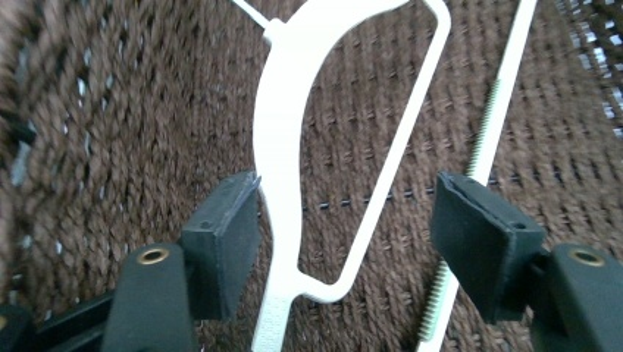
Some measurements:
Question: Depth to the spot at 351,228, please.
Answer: 6.8 inches

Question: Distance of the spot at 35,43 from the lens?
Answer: 2.8 inches

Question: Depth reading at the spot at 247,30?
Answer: 8.3 inches

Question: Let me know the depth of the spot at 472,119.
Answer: 7.6 inches

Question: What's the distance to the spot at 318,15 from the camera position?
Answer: 4.6 inches

